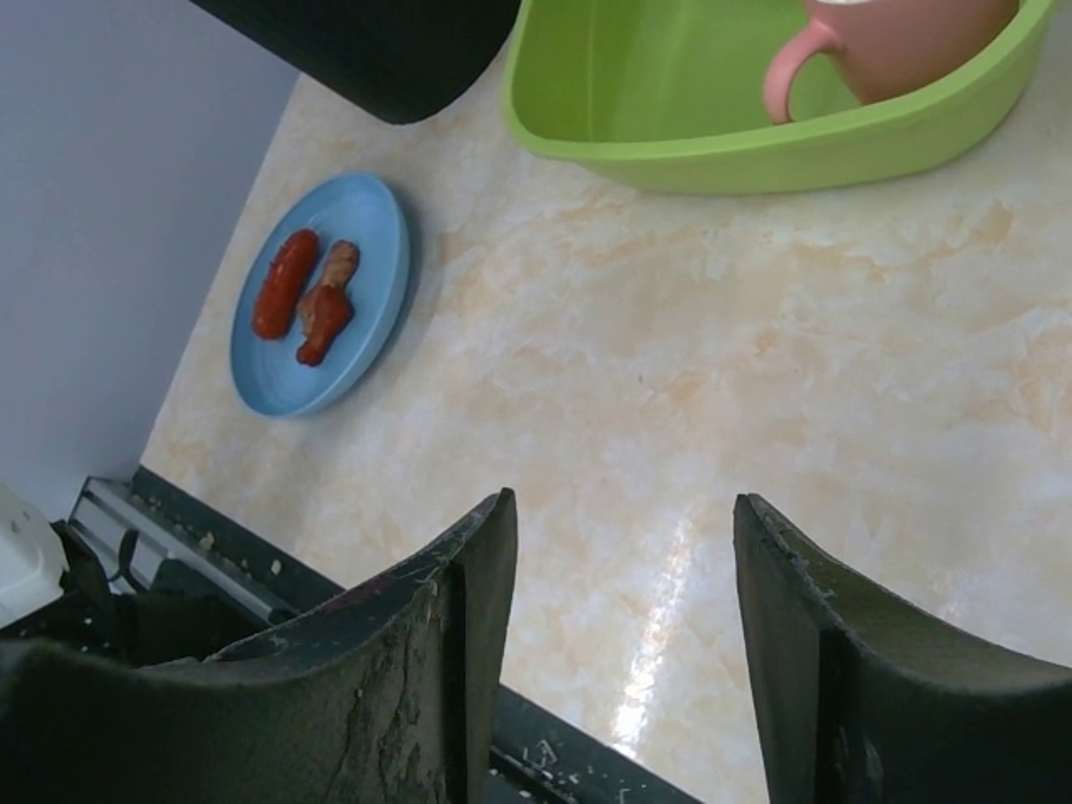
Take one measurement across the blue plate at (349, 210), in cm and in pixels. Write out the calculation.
Real size ≈ 19.5 cm
Opposite edges: (268, 415), (376, 177)
Size in the image = sqrt((376 - 268)^2 + (415 - 177)^2) = 261 px
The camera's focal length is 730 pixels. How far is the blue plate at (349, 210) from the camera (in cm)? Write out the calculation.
Depth = focal length * real size / size in the image = 730 * 19.5 / 261 = 54.5 cm
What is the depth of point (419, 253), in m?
0.527
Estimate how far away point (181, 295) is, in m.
0.739
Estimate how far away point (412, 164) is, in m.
0.564
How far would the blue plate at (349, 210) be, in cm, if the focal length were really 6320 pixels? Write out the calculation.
Depth = focal length * real size / size in the image = 6320 * 19.5 / 261 = 472.2 cm
